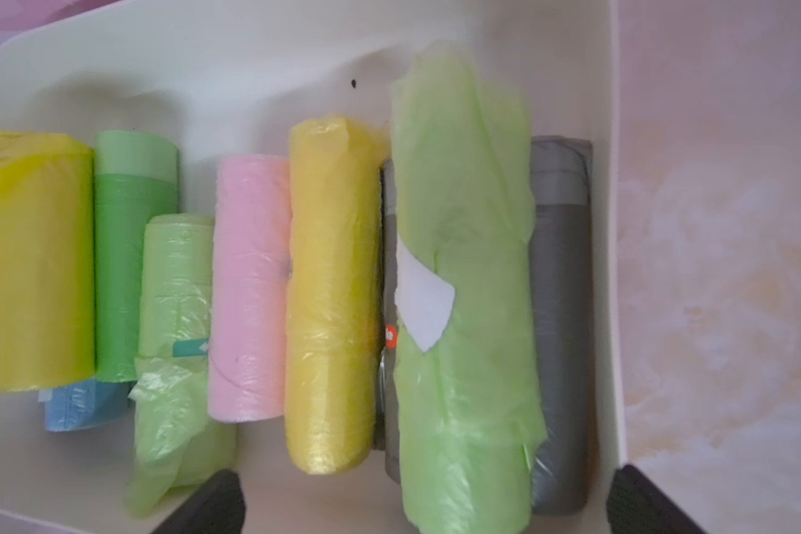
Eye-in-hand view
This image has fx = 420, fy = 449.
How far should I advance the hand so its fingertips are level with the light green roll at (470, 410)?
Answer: ~41 mm.
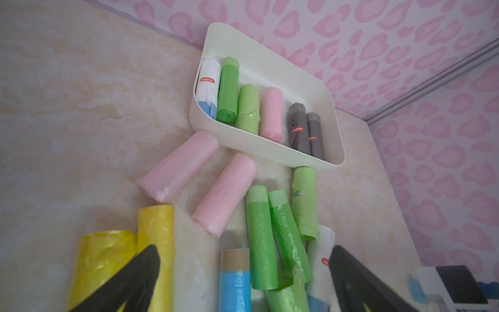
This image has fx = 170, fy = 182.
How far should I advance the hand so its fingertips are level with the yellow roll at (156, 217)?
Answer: ~97 mm.
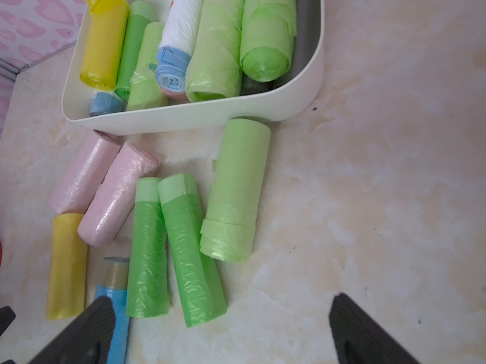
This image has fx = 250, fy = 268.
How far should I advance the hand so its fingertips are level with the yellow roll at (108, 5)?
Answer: ~365 mm.
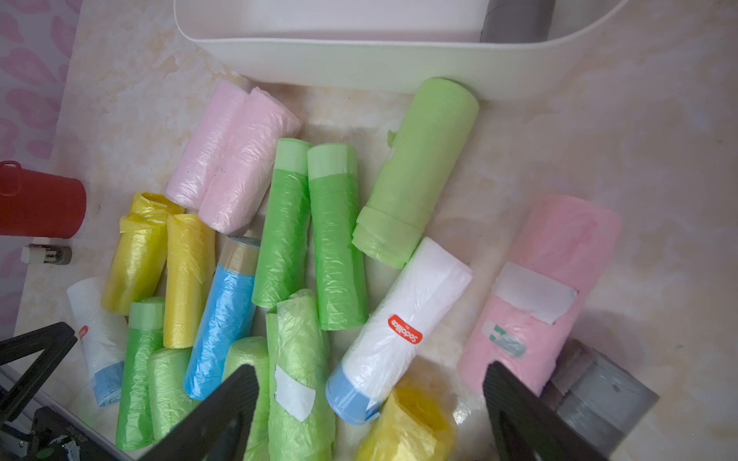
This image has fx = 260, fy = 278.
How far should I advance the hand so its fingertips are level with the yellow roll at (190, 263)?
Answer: ~158 mm.
